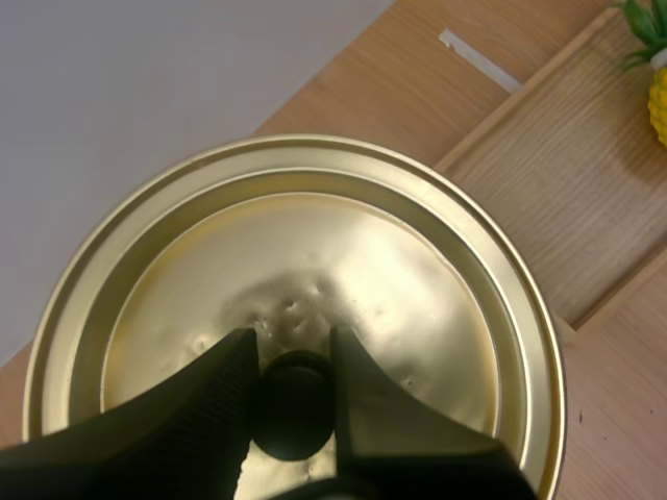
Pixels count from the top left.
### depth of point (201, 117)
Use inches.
Point (201, 117) lies at roughly 15.3 inches from the camera.

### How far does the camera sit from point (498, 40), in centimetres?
From the lens, point (498, 40) is about 35.3 centimetres away.

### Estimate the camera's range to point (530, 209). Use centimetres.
Point (530, 209) has a depth from the camera of 31.1 centimetres.

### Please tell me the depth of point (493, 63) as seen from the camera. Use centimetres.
Point (493, 63) is at a depth of 35.0 centimetres.

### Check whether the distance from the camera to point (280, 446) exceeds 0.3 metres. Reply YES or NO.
NO

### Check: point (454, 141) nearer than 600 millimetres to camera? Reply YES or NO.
YES

